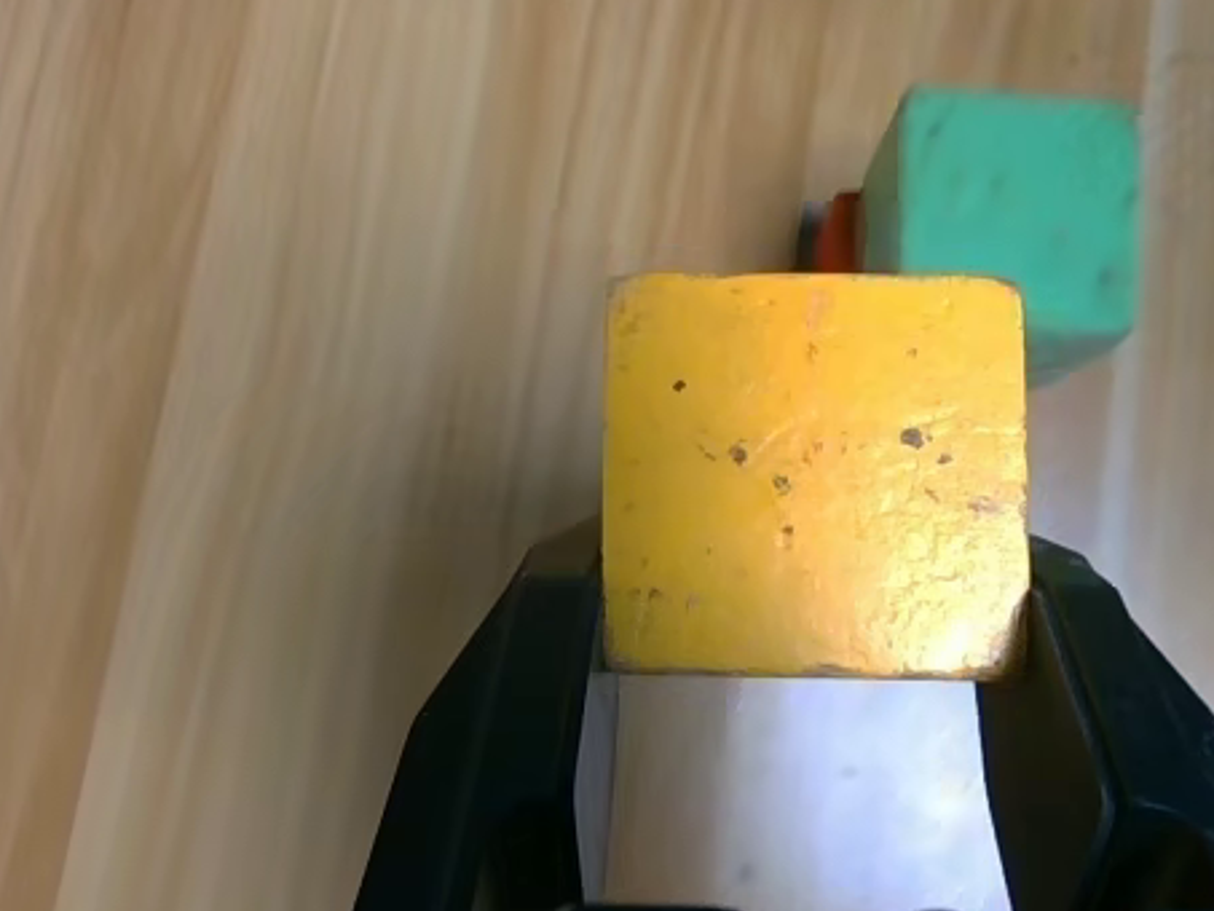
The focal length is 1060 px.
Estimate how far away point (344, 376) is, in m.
0.244
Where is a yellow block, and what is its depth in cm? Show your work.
Location: (818, 475)
Edge pixels: (604, 471), (1024, 477)
Apparent span = √((1024 - 604)² + (477 - 471)²) = 420 px
Real span ≈ 4.2 cm
Depth = focal length × real span / apparent span = 1060 × 4.2 / 420 = 10.6 cm
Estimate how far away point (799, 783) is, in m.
0.237
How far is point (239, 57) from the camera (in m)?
0.252
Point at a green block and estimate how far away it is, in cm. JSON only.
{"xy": [1003, 186], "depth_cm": 17.6}
